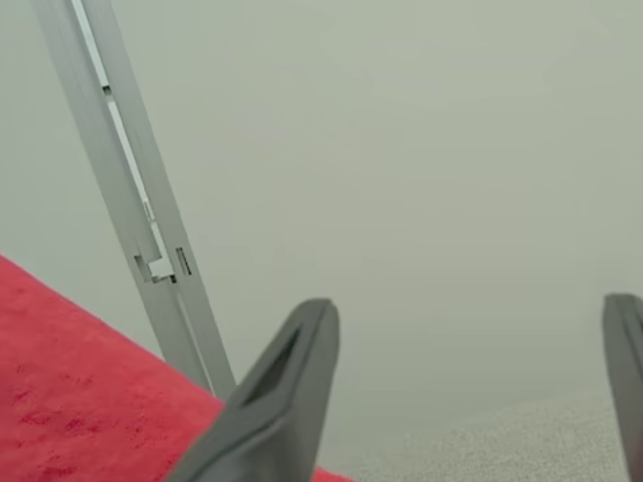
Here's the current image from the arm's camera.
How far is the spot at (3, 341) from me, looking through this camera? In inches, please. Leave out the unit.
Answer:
10.3
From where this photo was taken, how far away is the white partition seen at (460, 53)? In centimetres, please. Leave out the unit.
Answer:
76.2
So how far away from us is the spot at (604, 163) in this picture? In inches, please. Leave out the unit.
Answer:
30.2
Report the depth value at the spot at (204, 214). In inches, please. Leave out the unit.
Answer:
33.2
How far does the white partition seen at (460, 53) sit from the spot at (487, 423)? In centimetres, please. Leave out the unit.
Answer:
44.4
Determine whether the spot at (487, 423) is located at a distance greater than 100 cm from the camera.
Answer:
No
